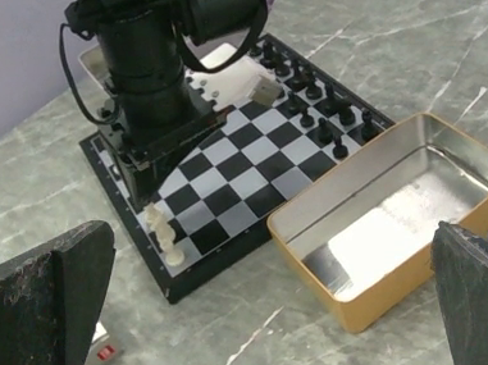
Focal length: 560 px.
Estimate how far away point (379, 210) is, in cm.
51.7
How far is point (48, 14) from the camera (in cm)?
76.4
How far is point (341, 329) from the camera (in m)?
0.452
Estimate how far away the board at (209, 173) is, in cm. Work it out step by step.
True span ≈ 28.0 cm
Edges: (123, 225), (348, 90)
Span in the image = sqrt((348 - 123)^2 + (225 - 90)^2) = 262 px
Depth = focal length * true span / span in the image = 560 * 28.0 / 262 = 59.8 cm
